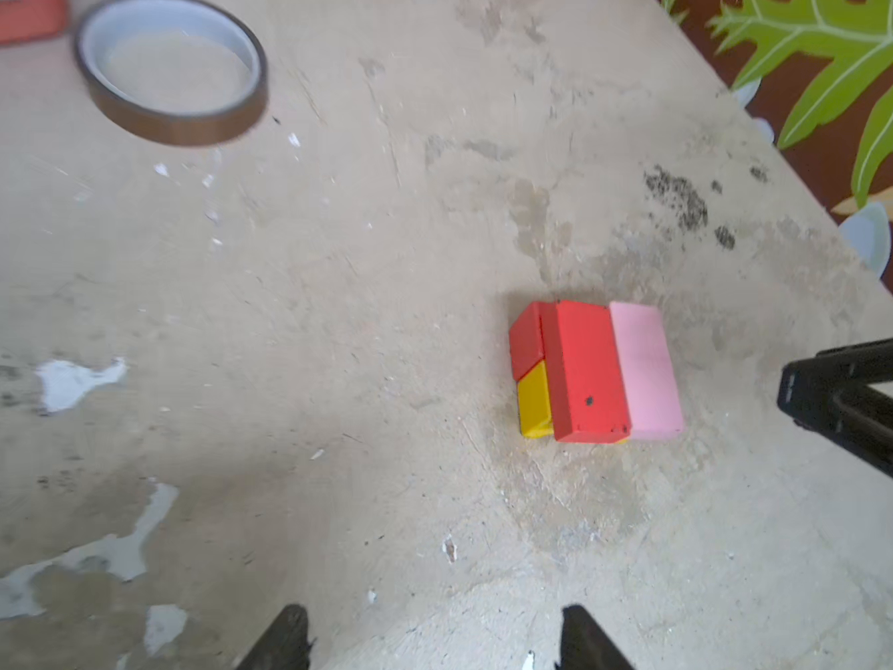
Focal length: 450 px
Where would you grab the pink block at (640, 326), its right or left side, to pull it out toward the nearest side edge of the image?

right

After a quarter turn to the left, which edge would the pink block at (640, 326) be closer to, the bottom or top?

top

